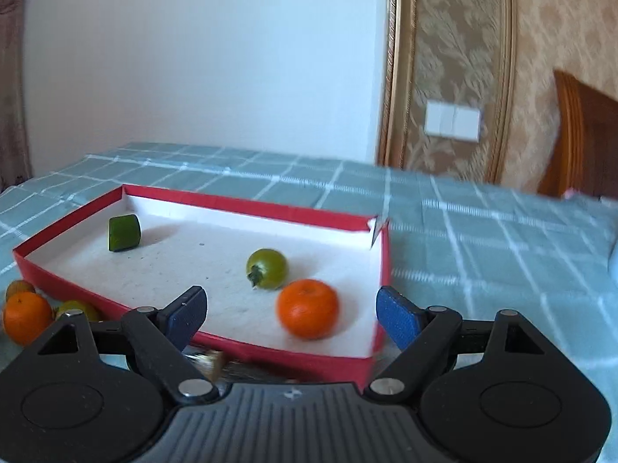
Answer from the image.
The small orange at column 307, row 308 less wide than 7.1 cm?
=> Yes
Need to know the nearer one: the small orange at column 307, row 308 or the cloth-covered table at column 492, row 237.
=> The small orange
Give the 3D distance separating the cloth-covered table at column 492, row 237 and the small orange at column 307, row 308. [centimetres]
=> 30.1 cm
